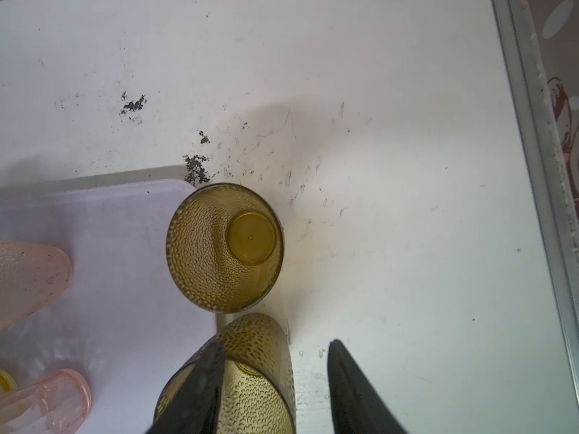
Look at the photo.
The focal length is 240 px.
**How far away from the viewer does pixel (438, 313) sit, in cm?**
21.4 centimetres

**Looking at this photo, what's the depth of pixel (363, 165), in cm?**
21.8 centimetres

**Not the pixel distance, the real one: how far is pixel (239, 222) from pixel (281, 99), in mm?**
113 millimetres

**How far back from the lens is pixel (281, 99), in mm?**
222 millimetres

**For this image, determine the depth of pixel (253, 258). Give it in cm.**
21.9 centimetres

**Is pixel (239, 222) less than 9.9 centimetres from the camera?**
No

